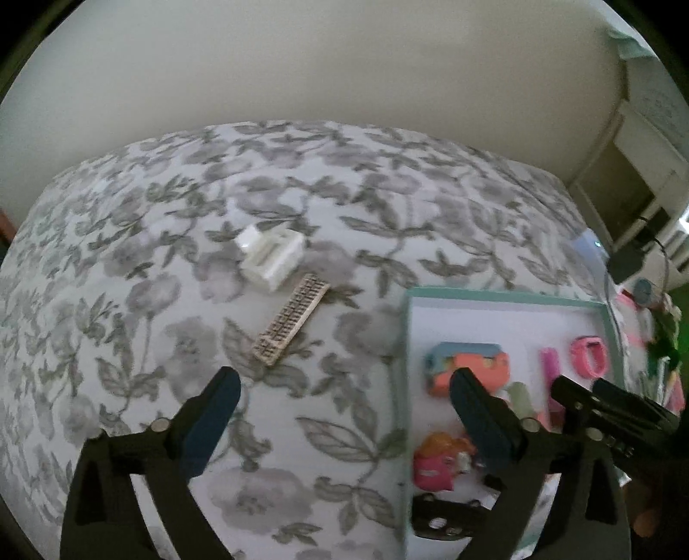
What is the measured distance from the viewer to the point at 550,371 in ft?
0.635

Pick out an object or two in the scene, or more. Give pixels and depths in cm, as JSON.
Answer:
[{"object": "flowered bed", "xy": [344, 181], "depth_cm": 28.9}, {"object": "white ribbed block", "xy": [272, 255], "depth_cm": 20.3}, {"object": "slim gold studded bar", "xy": [291, 320], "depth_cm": 19.5}]

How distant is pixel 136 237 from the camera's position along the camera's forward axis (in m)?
0.222

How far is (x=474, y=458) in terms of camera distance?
14.3 cm

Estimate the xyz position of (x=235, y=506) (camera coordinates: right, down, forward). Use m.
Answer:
(-0.080, 0.156, 0.137)

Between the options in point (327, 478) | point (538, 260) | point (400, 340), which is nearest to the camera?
point (327, 478)

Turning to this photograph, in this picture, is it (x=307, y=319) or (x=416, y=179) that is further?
(x=416, y=179)

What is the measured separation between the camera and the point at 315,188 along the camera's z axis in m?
0.263

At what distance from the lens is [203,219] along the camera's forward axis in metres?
0.241

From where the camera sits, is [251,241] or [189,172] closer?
[251,241]

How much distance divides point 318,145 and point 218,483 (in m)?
0.396

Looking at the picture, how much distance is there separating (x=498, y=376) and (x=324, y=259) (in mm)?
179

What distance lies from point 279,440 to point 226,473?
5.1 cm

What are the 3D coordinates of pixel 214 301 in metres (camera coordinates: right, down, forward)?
(-0.113, 0.005, 0.212)

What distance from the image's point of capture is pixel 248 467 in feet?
0.508

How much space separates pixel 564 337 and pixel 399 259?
8.40 inches

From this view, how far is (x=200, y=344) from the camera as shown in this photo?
0.634 ft

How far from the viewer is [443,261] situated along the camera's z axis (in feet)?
0.813
